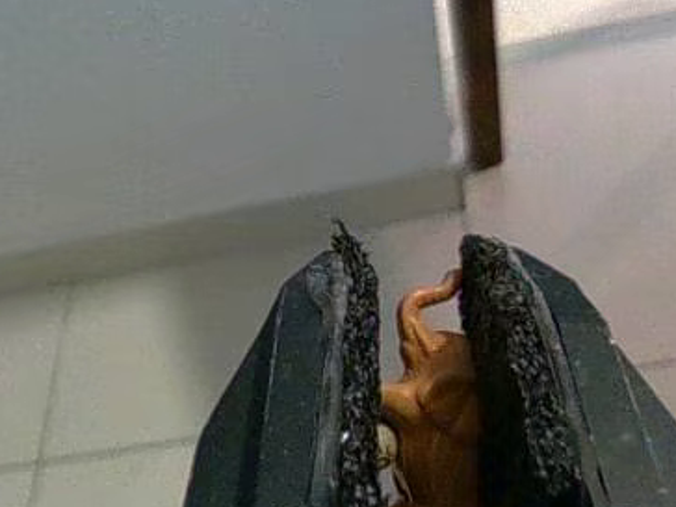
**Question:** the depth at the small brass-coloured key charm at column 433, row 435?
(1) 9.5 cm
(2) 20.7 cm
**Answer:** (1) 9.5 cm

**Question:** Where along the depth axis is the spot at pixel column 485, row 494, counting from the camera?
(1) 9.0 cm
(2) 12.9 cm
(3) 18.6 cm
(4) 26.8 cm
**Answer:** (1) 9.0 cm

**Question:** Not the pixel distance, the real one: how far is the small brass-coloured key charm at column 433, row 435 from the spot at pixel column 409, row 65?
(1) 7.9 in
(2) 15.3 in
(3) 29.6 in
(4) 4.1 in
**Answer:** (3) 29.6 in

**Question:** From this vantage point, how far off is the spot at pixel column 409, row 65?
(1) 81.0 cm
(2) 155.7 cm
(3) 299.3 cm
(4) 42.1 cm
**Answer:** (1) 81.0 cm

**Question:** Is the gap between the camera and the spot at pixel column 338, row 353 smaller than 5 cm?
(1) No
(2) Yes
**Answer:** (1) No

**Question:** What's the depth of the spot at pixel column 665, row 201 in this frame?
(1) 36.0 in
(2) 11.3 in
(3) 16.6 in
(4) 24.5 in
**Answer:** (1) 36.0 in

